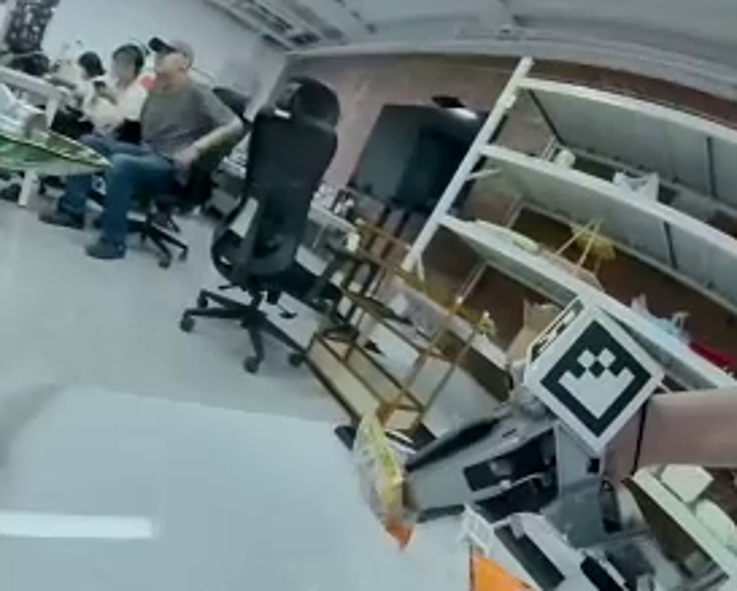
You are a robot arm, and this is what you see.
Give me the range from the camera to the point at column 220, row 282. around 258.5 cm
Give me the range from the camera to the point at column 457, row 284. around 268.6 cm
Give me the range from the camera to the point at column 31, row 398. around 31.2 cm
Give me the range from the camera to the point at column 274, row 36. around 477.2 cm
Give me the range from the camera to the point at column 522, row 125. around 277.9 cm
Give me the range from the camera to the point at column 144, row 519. around 27.3 cm
